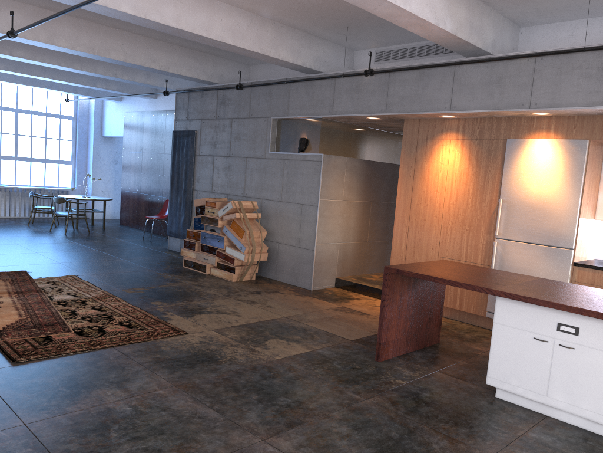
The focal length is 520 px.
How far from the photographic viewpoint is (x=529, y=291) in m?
4.40

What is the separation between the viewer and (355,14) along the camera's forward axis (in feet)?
22.8

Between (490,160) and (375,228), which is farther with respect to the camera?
(375,228)

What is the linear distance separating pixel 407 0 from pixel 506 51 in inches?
87.7

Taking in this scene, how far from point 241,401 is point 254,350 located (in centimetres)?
121

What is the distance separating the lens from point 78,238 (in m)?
11.6

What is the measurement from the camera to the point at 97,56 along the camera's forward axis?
8.70 meters

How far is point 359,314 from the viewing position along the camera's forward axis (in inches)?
275

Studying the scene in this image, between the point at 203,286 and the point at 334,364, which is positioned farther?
the point at 203,286

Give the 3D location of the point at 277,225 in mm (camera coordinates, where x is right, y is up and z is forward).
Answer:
(-787, 217, 8790)

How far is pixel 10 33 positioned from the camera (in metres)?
6.58

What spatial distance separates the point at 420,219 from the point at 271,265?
2.82 m

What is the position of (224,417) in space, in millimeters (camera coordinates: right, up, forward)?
(-713, -1288, 3737)

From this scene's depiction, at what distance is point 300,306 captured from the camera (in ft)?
23.5

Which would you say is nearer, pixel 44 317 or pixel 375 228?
pixel 44 317

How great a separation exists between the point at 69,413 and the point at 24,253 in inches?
268

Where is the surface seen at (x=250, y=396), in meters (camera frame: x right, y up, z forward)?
(-0.58, -1.26, 4.13)

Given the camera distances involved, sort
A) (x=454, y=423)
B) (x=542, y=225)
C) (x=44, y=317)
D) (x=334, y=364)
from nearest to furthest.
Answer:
(x=454, y=423), (x=334, y=364), (x=44, y=317), (x=542, y=225)

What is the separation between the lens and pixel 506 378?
174 inches

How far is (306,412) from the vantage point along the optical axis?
3.93 meters

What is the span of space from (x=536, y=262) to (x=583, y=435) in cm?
266

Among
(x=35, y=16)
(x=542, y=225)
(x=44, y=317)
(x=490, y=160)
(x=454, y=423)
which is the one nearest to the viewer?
(x=454, y=423)

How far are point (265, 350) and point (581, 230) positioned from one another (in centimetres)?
386
